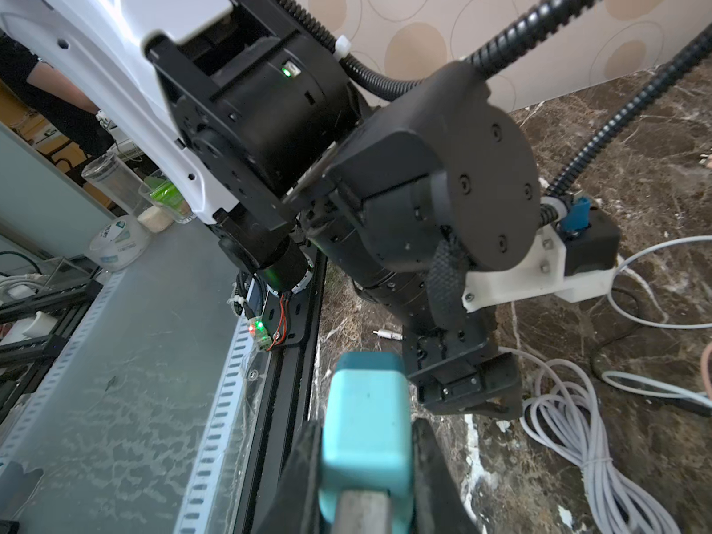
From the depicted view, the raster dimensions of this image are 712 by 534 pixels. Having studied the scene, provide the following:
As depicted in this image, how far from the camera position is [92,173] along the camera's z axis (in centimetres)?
56.8

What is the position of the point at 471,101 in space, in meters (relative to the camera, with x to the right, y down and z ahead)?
(0.040, -0.053, 0.100)

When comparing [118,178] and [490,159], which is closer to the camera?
[490,159]

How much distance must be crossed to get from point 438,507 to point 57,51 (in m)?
0.318

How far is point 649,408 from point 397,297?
0.220 metres

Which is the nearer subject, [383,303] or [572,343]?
[383,303]

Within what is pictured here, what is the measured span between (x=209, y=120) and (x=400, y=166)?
8.2 centimetres

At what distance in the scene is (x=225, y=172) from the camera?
0.139 metres

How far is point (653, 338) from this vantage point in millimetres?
243

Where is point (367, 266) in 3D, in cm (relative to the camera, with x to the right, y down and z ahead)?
(0.7, 0.0, 17.1)

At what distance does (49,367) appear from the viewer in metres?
0.537

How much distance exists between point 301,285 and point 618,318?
0.345 metres

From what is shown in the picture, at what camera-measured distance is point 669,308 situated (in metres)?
0.251

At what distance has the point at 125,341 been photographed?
1.632ft

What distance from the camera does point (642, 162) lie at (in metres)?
0.341

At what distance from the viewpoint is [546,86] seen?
1.688 ft

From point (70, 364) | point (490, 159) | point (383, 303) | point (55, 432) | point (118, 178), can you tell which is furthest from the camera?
point (118, 178)
